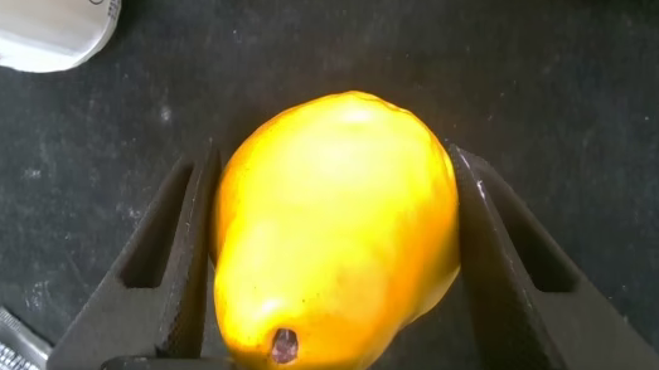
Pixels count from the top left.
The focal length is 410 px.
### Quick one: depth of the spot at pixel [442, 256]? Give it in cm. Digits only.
10.6

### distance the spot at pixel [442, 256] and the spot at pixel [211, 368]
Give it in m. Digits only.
0.064

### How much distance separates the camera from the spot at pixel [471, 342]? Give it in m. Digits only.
0.153

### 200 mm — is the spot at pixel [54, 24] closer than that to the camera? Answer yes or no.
Yes.

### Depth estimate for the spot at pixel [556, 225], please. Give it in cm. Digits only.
14.6

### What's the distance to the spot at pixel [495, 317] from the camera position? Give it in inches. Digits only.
3.7

